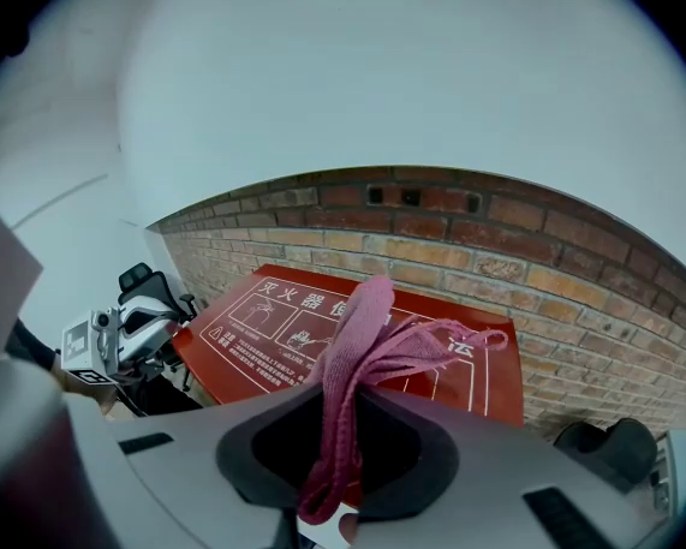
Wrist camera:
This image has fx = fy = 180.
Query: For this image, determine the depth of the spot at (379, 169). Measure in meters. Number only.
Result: 0.357
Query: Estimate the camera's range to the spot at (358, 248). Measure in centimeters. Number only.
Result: 46.8
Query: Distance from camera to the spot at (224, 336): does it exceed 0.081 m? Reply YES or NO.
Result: YES
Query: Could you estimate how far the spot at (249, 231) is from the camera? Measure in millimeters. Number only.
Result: 662
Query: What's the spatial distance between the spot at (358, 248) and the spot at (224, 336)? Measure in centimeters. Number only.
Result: 36.9
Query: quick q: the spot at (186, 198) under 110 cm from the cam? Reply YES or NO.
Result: YES
